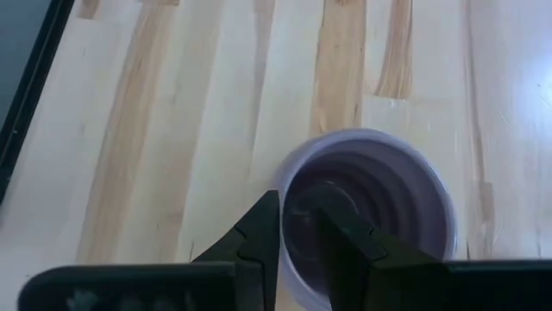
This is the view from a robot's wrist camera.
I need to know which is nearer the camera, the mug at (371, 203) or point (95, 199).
The mug at (371, 203)
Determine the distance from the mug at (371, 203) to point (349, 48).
6.1in
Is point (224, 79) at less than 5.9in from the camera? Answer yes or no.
No
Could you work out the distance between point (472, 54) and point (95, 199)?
13.8in
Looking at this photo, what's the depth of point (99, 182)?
8.7in
